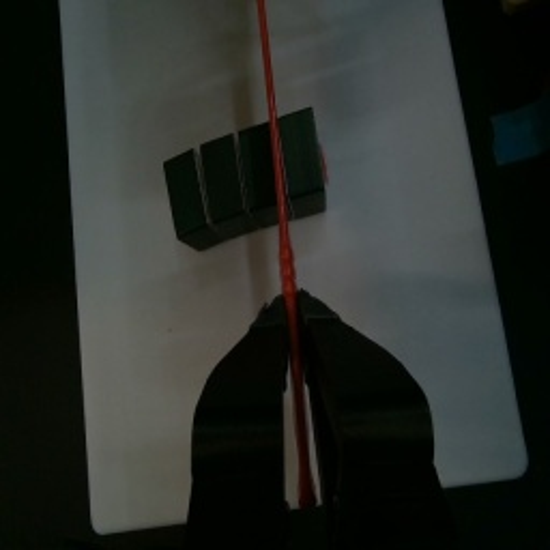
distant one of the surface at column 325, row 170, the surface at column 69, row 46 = surface at column 69, row 46
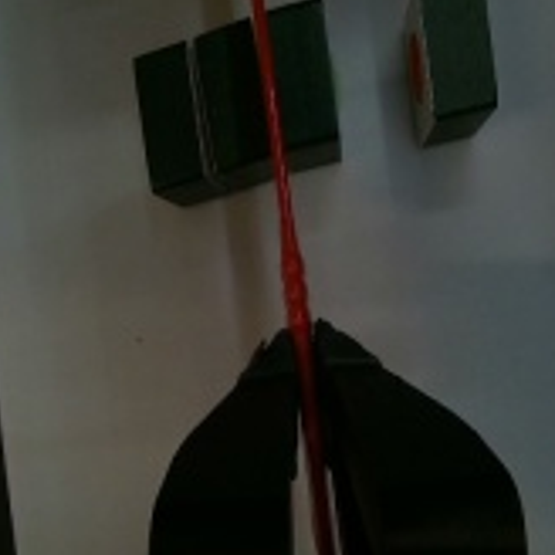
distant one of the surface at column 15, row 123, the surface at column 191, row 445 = surface at column 15, row 123
